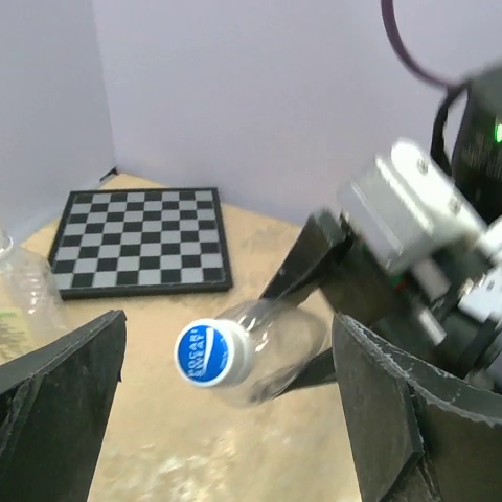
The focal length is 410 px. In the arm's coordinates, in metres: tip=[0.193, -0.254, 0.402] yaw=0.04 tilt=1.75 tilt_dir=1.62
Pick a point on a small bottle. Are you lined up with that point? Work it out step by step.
Small bottle: pixel (245, 355)
Spot straight below the gripper: (224, 382)
Error right in the image ≈ 0.009 m
Error up in the image ≈ 0.019 m
Image right, in the arm's axes = (cos(yaw), sin(yaw)) = (cos(0.04), sin(0.04)) = (0.999, 0.040)
Image up, in the arm's axes = (-sin(yaw), cos(yaw)) = (-0.040, 0.999)
Move = error right · image right + error up · image up = 0.009 · (0.999, 0.040) + 0.019 · (-0.040, 0.999) = (0.008, 0.019) m
New position = tip + move = (0.193, -0.254) + (0.008, 0.019) = (0.201, -0.235) m
Length of the move = √(0.008² + 0.019²) = 0.021 m
Lined up (within 0.02 m)? 0.021 ≥ 0.02, so no
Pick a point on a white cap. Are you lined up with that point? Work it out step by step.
White cap: pixel (214, 350)
Spot straight below the gripper: (224, 382)
Error right in the image ≈ -0.005 m
Error up in the image ≈ 0.011 m
Image right, in the arm's axes = (cos(yaw), sin(yaw)) = (cos(0.04), sin(0.04)) = (0.999, 0.040)
Image up, in the arm's axes = (-sin(yaw), cos(yaw)) = (-0.040, 0.999)
Move = error right · image right + error up · image up = -0.005 · (0.999, 0.040) + 0.011 · (-0.040, 0.999) = (-0.005, 0.011) m
New position = tip + move = (0.193, -0.254) + (-0.005, 0.011) = (0.188, -0.243) m
Length of the move = √((-0.005)² + 0.011²) = 0.012 m
Lined up (within 0.02 m)? 0.012 < 0.02, so yes
